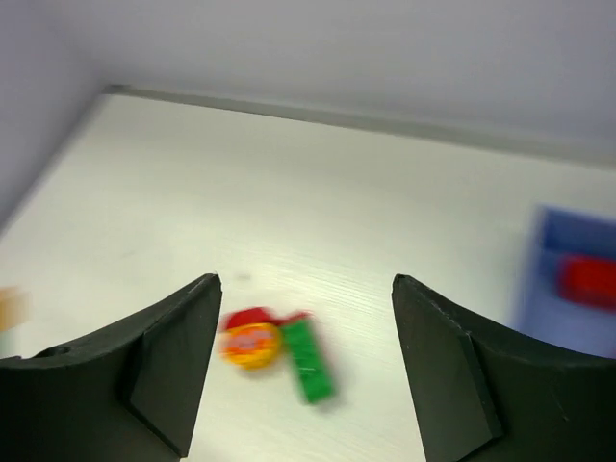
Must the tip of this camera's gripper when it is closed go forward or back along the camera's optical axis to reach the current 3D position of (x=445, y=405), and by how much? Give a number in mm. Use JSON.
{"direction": "back", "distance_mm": 57}

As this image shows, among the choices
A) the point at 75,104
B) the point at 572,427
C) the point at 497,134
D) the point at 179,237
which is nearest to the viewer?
the point at 572,427

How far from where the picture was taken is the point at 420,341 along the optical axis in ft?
0.37

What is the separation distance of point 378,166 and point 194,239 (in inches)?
10.37

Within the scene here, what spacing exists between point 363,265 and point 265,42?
13.15 inches

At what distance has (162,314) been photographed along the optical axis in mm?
101

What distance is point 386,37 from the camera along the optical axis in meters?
0.44

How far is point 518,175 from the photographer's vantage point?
432 mm

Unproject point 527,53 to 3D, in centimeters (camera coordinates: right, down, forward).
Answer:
(23.2, -18.3, 38.9)

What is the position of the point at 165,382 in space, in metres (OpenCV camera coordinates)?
(-0.035, 0.039, 0.095)

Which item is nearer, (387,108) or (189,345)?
(189,345)

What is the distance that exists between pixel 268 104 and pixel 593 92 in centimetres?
43.1

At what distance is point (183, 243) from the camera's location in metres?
0.52

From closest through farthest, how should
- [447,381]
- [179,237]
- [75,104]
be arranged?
[447,381]
[179,237]
[75,104]

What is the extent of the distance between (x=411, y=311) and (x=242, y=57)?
0.54 metres

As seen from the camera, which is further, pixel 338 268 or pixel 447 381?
pixel 338 268

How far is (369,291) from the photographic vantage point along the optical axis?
41.9 cm

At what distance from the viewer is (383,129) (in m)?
0.52

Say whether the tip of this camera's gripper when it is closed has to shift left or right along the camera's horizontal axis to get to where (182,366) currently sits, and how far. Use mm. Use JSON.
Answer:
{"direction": "left", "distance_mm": 35}

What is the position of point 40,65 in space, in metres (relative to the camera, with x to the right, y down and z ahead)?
(-0.489, -0.303, 0.694)

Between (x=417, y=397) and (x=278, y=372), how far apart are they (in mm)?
310

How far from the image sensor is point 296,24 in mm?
472

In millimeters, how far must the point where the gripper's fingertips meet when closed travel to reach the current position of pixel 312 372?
241

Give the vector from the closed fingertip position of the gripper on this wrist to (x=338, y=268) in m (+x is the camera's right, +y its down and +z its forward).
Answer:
(0.039, 0.024, 0.292)

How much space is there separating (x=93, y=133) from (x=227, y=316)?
18.50 inches

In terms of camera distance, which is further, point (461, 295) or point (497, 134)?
point (497, 134)

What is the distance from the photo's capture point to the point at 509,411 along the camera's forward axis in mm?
63
